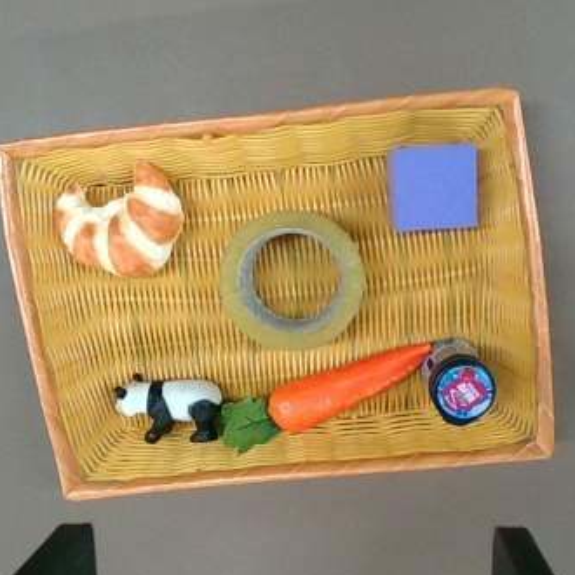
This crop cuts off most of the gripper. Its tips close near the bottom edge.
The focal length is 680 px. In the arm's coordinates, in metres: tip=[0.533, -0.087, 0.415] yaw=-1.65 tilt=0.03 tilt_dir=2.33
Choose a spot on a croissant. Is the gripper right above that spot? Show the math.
Croissant: at (128, 236)
Spot straight below the gripper: (335, 336)
Error right in the picture: about -0.157 m
Error up in the picture: about 0.083 m
Picture right, in the arm's axes = (cos(yaw), sin(yaw)) = (cos(-1.65), sin(-1.65)) = (-0.079, -0.997)
Picture up, in the arm's axes = (-sin(yaw), cos(yaw)) = (0.997, -0.079)
Move = error right * picture right + error up * picture up = -0.157 * (-0.079, -0.997) + 0.083 * (0.997, -0.079) = (0.095, 0.150) m
Goal = tip + move = (0.533, -0.087) + (0.095, 0.150) = (0.628, 0.063) m
Distance to move = sqrt(0.095^2 + 0.150^2) = 0.178 m
Lined up (within 0.02 m)? 0.178 >= 0.02, so no
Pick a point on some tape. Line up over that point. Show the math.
Tape: at (270, 330)
Spot straight below the gripper: (335, 336)
Error right in the picture: about -0.050 m
Error up in the picture: about 0.007 m
Picture right, in the arm's axes = (cos(yaw), sin(yaw)) = (cos(-1.65), sin(-1.65)) = (-0.079, -0.997)
Picture up, in the arm's axes = (-sin(yaw), cos(yaw)) = (0.997, -0.079)
Move = error right * picture right + error up * picture up = -0.050 * (-0.079, -0.997) + 0.007 * (0.997, -0.079) = (0.011, 0.049) m
Goal = tip + move = (0.533, -0.087) + (0.011, 0.049) = (0.544, -0.038) m
Distance to move = sqrt(0.011^2 + 0.049^2) = 0.050 m
Already lined up (within 0.02 m)? 0.050 >= 0.02, so no
